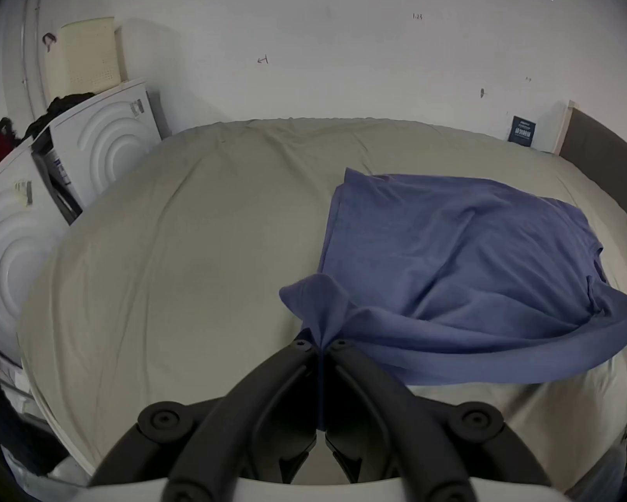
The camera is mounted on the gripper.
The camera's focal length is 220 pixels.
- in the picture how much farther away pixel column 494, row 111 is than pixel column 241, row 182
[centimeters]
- approx. 23.1 cm
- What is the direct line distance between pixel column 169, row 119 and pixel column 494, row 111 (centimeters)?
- approx. 168.6 cm
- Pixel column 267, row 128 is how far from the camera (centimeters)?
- approx. 69.3 cm
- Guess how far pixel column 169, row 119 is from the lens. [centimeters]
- approx. 91.6 cm
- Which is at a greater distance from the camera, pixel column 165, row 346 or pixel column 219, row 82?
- pixel column 219, row 82
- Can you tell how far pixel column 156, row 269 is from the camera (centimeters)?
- approx. 28.4 cm
